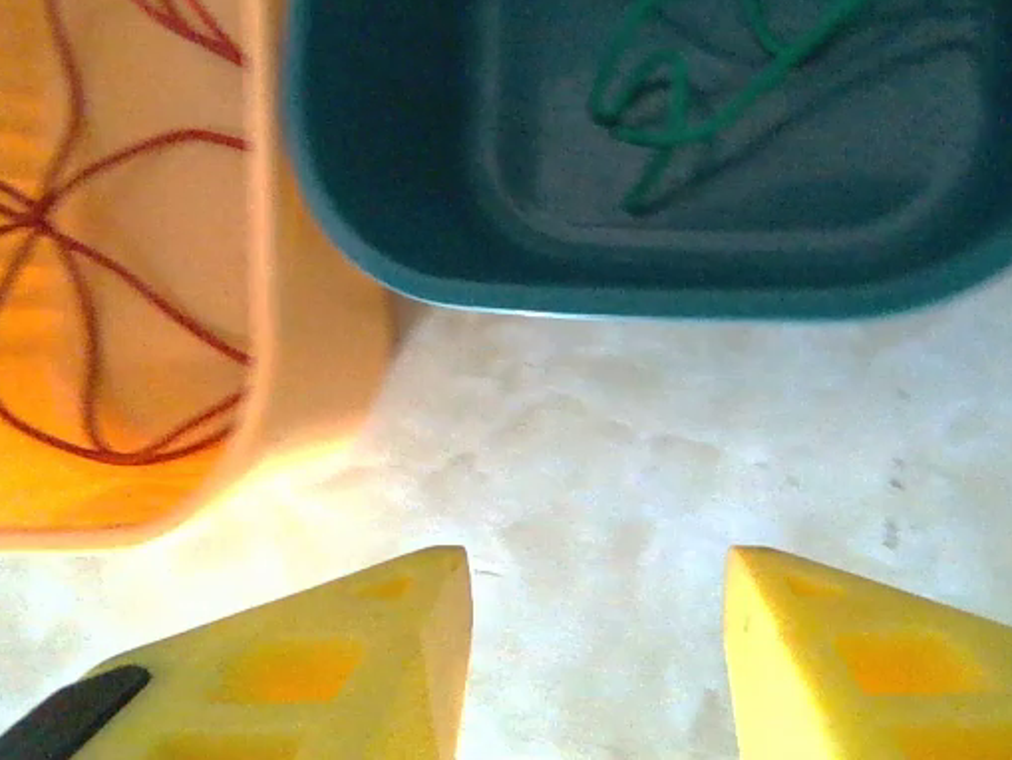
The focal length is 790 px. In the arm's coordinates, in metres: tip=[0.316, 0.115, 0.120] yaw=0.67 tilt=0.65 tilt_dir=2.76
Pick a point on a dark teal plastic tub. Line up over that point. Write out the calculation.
Dark teal plastic tub: at (961, 122)
Spot straight below the gripper: (749, 474)
Gap right in the picture ≈ 0.052 m
Gap up in the picture ≈ 0.082 m
Picture right, in the arm's axes = (cos(yaw), sin(yaw)) = (cos(0.67), sin(0.67)) = (0.784, 0.621)
Picture up, in the arm's axes = (-sin(yaw), cos(yaw)) = (-0.621, 0.784)
Move = gap right · picture right + gap up · picture up = 0.052 · (0.784, 0.621) + 0.082 · (-0.621, 0.784) = (-0.010, 0.097) m
New position = tip + move = (0.316, 0.115) + (-0.010, 0.097) = (0.306, 0.212) m
Distance to move = √((-0.010)² + 0.097²) = 0.098 m
Lined up already (within 0.02 m)? 0.098 ≥ 0.02, so no
